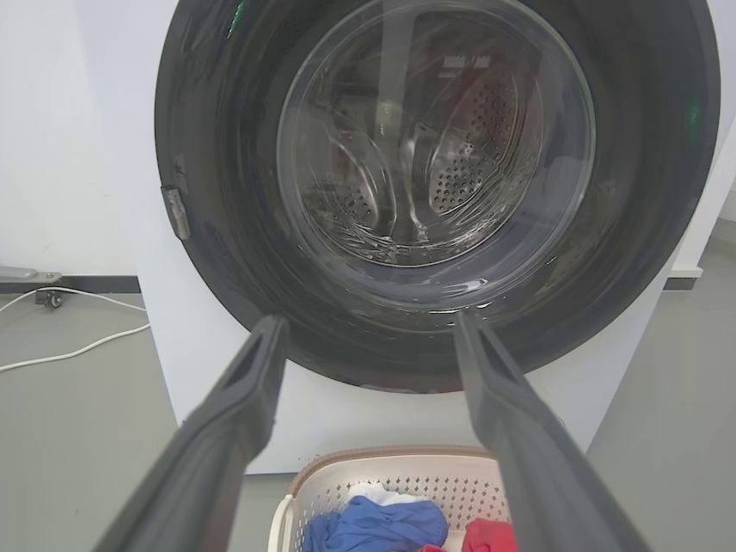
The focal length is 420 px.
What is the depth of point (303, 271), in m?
0.446
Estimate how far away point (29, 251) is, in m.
1.017
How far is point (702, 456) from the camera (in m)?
0.738
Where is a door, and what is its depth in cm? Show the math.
Position in the image: (652, 171)
Edges: (162, 196), (700, 196)
Apparent size = 700 - 162 = 538 px
Real size ~ 48.9 cm
Depth = focal length * real size / apparent size = 420 * 48.9 / 538 = 38.2 cm
